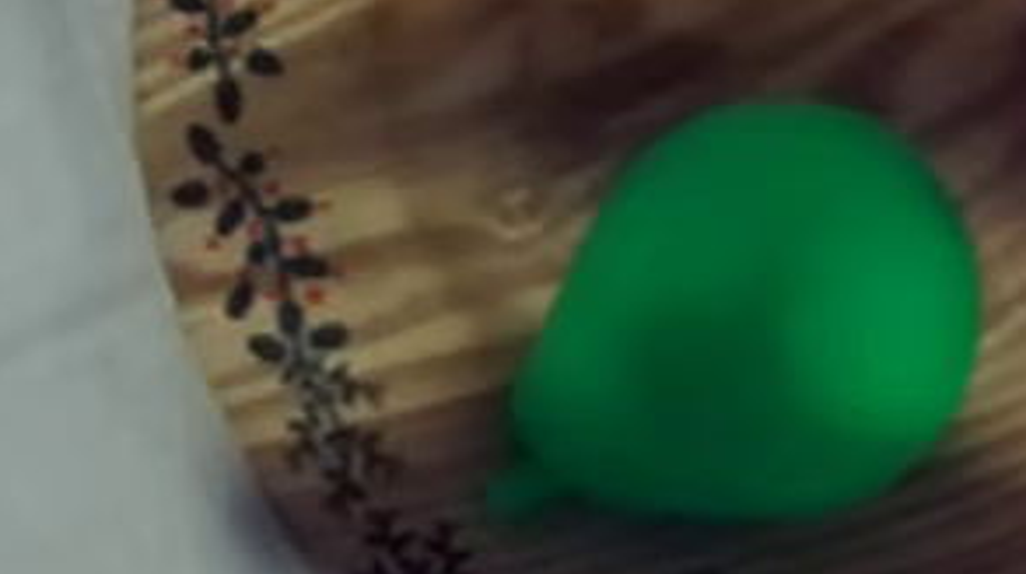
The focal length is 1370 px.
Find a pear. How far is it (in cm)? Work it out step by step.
Location: (744, 379)
Edge pixels: (554, 304), (977, 319)
Size in pixels = sqrt((977 - 554)**2 + (319 - 304)**2) = 423 px
True size ~ 6.4 cm
Depth = focal length * true size / size in pixels = 1370 * 6.4 / 423 = 20.7 cm
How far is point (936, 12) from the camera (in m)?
0.240
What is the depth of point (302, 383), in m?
0.245
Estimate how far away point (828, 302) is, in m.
0.188
